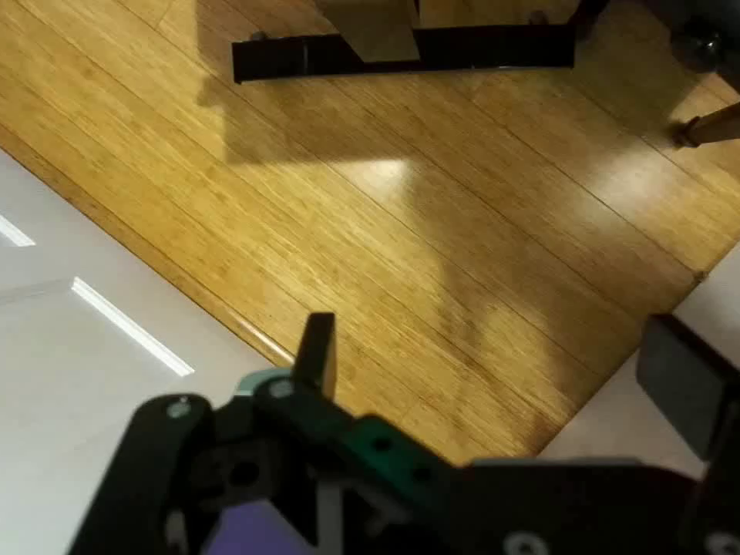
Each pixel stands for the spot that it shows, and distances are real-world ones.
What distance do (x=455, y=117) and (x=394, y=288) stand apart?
1.306 ft

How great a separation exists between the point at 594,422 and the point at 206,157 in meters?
1.03

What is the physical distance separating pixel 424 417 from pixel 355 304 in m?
0.31

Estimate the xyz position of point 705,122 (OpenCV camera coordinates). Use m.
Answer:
(0.613, -0.282, 1.025)

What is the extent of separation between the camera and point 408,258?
1273mm

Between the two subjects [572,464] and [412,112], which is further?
[412,112]

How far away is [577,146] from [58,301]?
1.06 metres

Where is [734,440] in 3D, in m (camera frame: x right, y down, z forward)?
(0.061, 0.027, 0.093)

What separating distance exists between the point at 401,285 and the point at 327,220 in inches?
8.89

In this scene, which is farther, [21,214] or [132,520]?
[21,214]

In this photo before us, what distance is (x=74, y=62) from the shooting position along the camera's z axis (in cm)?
134.9

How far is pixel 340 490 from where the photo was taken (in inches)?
3.68

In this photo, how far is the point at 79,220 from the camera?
1.36m

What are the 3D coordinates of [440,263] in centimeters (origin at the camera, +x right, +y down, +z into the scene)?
(15.8, -3.2, 126.2)

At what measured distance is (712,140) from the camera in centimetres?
103.3

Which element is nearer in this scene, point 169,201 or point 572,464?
point 572,464

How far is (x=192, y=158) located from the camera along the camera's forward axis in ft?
4.36

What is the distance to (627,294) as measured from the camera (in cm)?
119.6

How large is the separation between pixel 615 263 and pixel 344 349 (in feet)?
2.06

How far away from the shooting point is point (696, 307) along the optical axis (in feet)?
3.66

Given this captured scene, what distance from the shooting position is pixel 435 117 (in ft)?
4.00
